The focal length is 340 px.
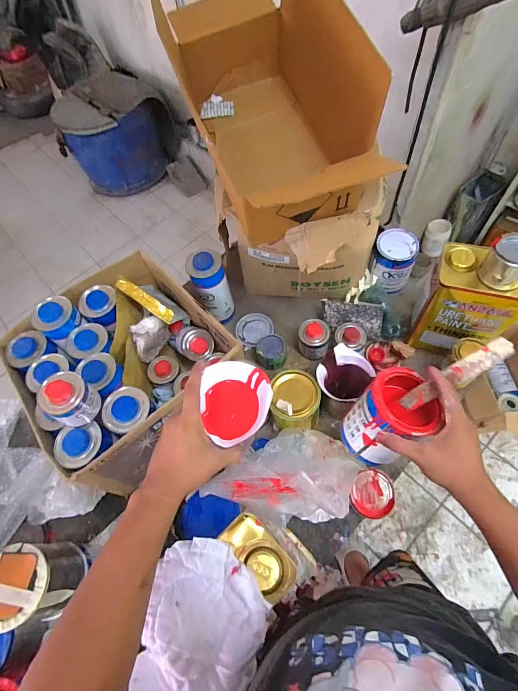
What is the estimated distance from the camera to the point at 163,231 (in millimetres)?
2347

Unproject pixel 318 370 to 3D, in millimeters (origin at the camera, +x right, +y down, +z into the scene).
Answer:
(124, 52, 711)

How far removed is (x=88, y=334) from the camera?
0.708m

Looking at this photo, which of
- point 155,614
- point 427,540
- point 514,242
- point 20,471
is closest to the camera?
point 155,614

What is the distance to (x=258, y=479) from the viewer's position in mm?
608

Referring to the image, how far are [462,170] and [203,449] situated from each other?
5.256 ft

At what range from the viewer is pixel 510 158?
1525mm

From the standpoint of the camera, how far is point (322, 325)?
0.811 meters

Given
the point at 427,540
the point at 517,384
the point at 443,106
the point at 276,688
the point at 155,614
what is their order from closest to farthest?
the point at 276,688, the point at 155,614, the point at 443,106, the point at 427,540, the point at 517,384

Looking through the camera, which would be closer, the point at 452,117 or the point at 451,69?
the point at 451,69

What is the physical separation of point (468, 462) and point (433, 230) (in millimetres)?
1414

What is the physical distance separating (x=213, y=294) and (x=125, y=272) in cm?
21.2

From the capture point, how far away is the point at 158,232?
7.715 feet

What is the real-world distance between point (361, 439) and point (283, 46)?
907 millimetres

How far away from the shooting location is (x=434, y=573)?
3.997 ft

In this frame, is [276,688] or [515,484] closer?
[276,688]

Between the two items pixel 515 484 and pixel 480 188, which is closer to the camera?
pixel 515 484

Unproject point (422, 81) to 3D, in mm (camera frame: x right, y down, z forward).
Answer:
(444, -719, 934)

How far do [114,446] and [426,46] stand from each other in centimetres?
118.9

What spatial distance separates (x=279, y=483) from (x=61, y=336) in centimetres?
53.0

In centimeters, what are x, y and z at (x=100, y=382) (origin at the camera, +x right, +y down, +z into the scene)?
(-29.6, 7.0, 63.8)

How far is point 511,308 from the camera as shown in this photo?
61.9 cm

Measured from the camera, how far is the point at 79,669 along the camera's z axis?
29.0 cm
